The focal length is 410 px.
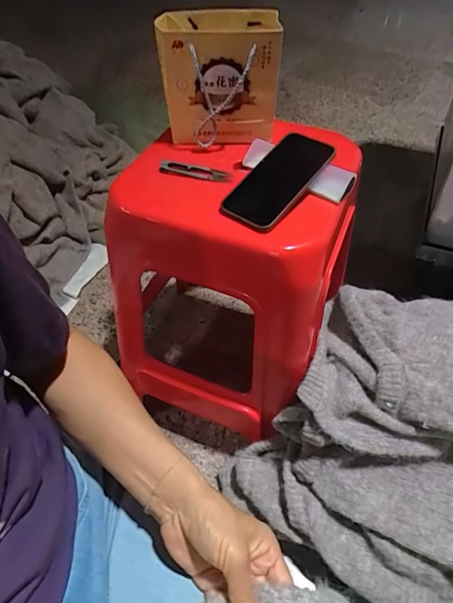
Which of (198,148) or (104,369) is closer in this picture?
(104,369)

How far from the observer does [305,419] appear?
0.626m

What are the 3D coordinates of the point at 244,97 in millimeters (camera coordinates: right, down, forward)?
(24, -272, 548)

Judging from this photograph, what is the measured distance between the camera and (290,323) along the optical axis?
0.530 meters

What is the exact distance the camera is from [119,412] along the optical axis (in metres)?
0.379

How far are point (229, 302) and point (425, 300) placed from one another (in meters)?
0.470

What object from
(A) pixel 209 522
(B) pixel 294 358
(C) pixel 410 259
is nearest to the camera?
(A) pixel 209 522

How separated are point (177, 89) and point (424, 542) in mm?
713

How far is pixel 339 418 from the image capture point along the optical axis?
1.988ft

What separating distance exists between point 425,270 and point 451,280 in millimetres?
68

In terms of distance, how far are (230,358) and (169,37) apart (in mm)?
627

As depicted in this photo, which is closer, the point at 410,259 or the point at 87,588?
the point at 87,588

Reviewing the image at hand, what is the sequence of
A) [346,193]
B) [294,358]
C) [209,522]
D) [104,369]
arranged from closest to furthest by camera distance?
[209,522] → [104,369] → [346,193] → [294,358]

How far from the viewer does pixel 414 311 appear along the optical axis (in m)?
0.673

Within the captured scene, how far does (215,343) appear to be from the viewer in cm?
95.1

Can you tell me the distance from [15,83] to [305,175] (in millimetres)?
1051

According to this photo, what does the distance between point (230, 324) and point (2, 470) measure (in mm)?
729

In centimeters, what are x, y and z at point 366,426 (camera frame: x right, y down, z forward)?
(20.7, 18.6, 60.5)

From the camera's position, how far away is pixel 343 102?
159.2 centimetres

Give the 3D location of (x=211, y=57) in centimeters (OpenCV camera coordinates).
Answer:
(-1.8, -30.4, 51.1)

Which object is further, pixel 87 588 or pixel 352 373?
pixel 352 373

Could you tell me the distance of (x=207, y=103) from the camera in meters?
0.550

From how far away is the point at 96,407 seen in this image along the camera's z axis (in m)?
0.379
